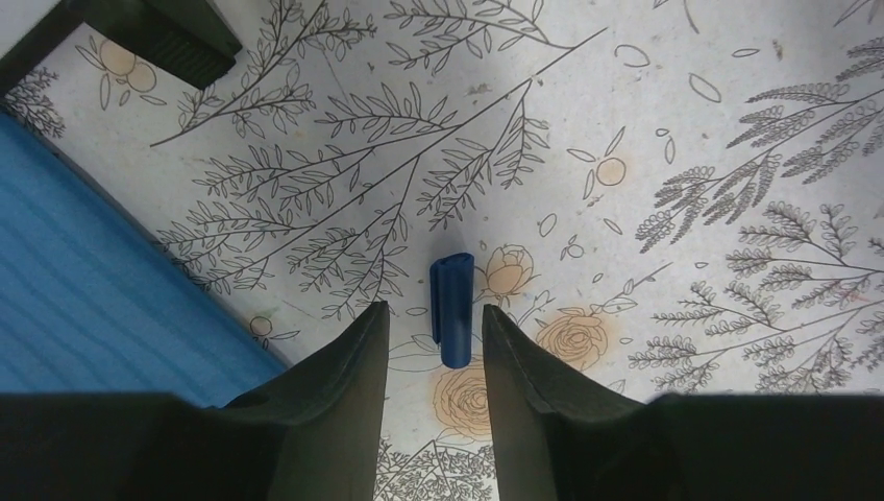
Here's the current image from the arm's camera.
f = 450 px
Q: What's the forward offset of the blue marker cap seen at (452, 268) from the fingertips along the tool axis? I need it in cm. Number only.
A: 0.8
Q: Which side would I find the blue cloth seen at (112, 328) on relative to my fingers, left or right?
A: left
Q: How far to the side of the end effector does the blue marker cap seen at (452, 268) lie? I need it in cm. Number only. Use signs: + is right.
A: 0.5
